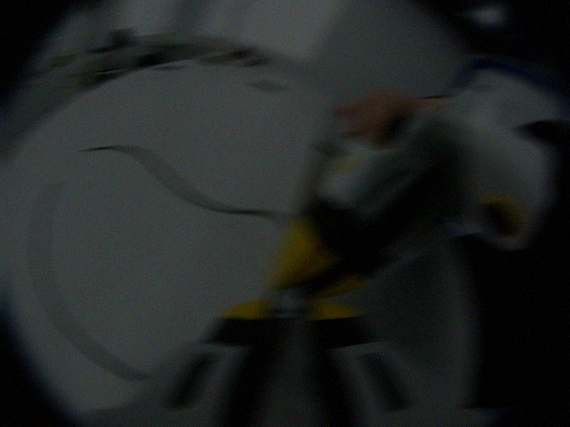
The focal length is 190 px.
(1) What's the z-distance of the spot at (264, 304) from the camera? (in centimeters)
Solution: 9.7
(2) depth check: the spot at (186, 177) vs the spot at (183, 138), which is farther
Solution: spot at (183, 138)
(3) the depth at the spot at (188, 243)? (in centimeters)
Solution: 26.1
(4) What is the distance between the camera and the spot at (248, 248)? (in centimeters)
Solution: 30.1
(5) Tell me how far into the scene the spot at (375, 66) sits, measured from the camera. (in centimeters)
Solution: 145.9
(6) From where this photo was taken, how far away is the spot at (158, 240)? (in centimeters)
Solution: 23.9
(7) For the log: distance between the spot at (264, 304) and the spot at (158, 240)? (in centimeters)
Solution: 23.4
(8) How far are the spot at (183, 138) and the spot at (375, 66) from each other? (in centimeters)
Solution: 222.4
